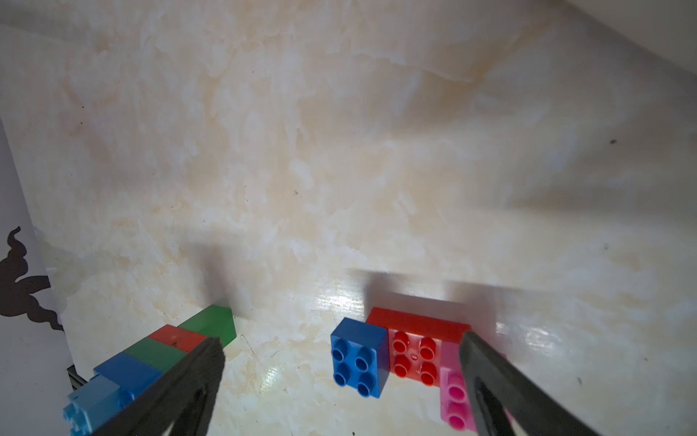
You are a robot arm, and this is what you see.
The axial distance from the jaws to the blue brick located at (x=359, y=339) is 40 mm.
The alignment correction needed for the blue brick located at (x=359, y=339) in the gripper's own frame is 11 mm to the right and 46 mm down.
